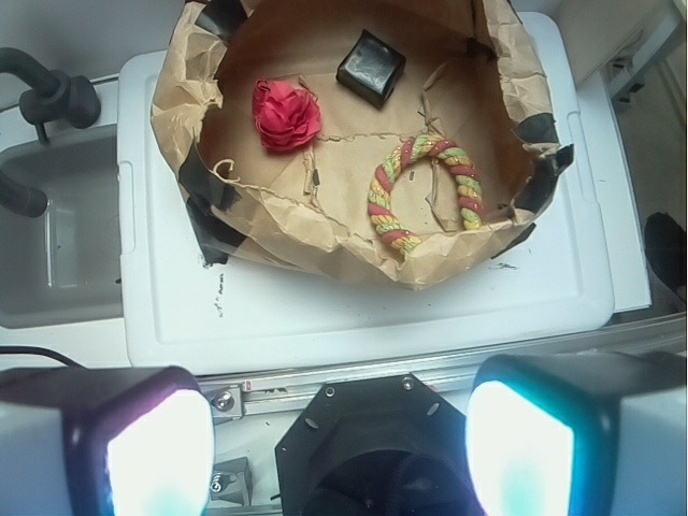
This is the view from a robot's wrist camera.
Compute the depth of point <273, 74> in camera coordinates. Answer in millimetres.
Answer:
306
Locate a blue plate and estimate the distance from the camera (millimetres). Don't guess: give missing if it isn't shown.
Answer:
missing
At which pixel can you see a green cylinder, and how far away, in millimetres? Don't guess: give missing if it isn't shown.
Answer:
missing
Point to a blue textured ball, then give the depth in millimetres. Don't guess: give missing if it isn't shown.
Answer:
missing
